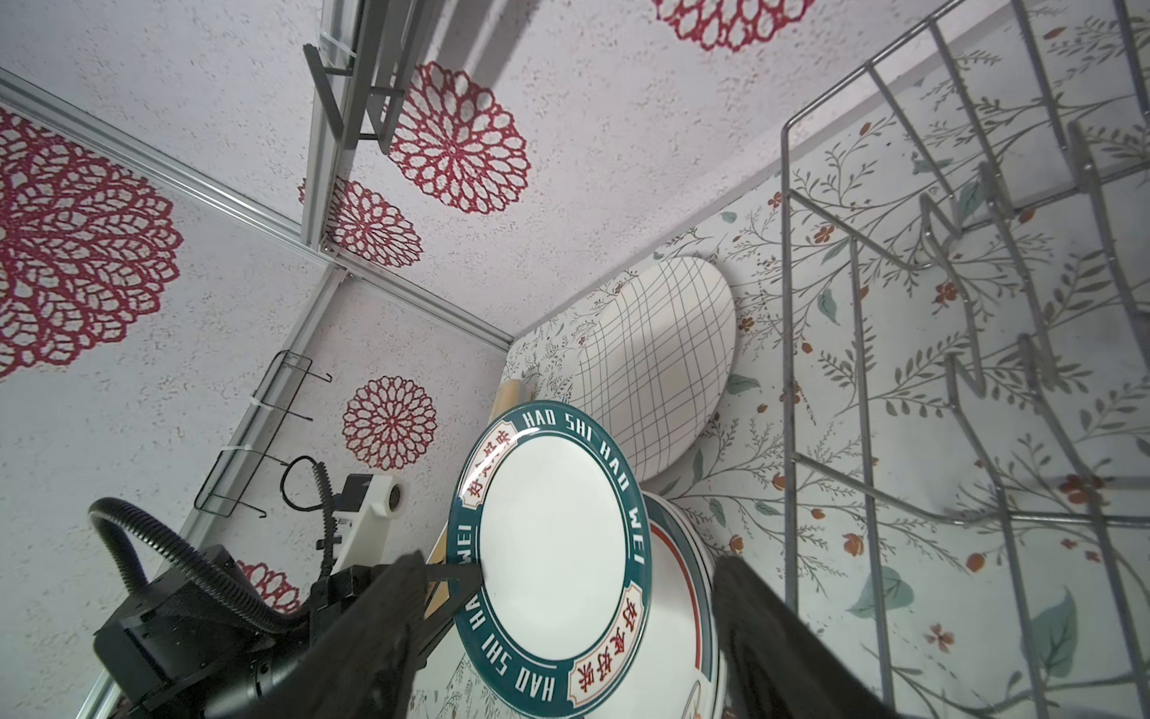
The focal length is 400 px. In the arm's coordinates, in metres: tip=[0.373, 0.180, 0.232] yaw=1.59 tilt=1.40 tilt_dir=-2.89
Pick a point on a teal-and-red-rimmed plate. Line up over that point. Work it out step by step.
Teal-and-red-rimmed plate: at (554, 548)
Going straight down, the gripper lands at: (973, 699)
Error right in the image: about -0.147 m
Error up in the image: about 0.079 m
Image right, in the arm's axes = (cos(yaw), sin(yaw)) = (cos(1.59), sin(1.59)) = (-0.019, 1.000)
Image up, in the arm's axes = (-sin(yaw), cos(yaw)) = (-1.000, -0.019)
Move = error right * image right + error up * image up = -0.147 * (-0.019, 1.000) + 0.079 * (-1.000, -0.019) = (-0.076, -0.149) m
Target = tip + move = (0.373, 0.180) + (-0.076, -0.149) = (0.297, 0.031) m
Distance to move = sqrt((-0.076)^2 + (-0.149)^2) = 0.167 m
Lined up before the move (within 0.02 m)? 0.167 >= 0.02, so no
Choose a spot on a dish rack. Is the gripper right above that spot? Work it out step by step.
Dish rack: at (932, 372)
Going straight down, the gripper lands at: (973, 699)
Error right in the image: about 0.069 m (measured in the arm's xy plane; from this camera angle, the point appears left of the landing spot)
Error up in the image: about 0.141 m
Image right, in the arm's axes = (cos(yaw), sin(yaw)) = (cos(1.59), sin(1.59)) = (-0.019, 1.000)
Image up, in the arm's axes = (-sin(yaw), cos(yaw)) = (-1.000, -0.019)
Move = error right * image right + error up * image up = 0.069 * (-0.019, 1.000) + 0.141 * (-1.000, -0.019) = (-0.142, 0.066) m
Target = tip + move = (0.373, 0.180) + (-0.142, 0.066) = (0.231, 0.246) m
Distance to move = sqrt((-0.142)^2 + 0.066^2) = 0.157 m
Lined up (within 0.02 m)? 0.157 >= 0.02, so no
